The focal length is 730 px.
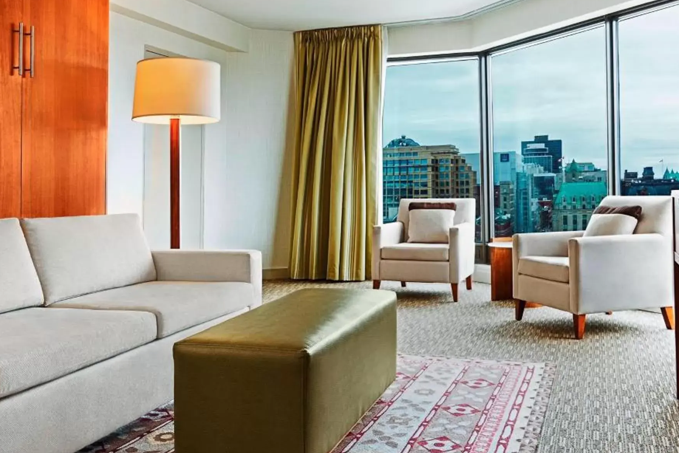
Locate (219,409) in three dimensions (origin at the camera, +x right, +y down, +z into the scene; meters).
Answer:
(-0.34, 0.52, 2.02)

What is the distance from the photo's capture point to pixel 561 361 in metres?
3.71

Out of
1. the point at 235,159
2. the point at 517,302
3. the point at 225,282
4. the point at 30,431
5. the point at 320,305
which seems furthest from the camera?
the point at 235,159

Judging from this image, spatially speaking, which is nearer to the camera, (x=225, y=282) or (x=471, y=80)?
(x=225, y=282)

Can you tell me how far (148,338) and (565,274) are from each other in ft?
8.90

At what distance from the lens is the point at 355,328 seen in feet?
7.89

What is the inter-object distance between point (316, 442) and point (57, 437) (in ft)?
2.50

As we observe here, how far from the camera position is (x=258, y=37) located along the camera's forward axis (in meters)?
7.09

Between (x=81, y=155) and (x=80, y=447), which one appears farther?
(x=81, y=155)

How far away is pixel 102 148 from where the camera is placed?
162 inches

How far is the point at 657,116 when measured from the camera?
5.47m

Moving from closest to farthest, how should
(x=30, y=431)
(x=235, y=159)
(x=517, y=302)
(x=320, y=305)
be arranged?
(x=30, y=431) → (x=320, y=305) → (x=517, y=302) → (x=235, y=159)

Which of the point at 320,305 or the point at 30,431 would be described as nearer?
the point at 30,431

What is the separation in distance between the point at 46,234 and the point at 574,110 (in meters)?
4.49

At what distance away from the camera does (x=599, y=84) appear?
19.5 ft

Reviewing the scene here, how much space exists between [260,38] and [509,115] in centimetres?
245

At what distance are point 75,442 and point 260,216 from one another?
5.00 metres

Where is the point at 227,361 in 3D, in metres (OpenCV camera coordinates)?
(-0.32, 0.38, 2.02)

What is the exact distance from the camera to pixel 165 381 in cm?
271

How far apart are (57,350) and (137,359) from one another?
0.45m

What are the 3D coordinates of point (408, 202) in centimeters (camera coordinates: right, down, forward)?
(61, -21, 662)

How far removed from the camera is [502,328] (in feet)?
15.2

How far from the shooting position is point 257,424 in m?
1.99
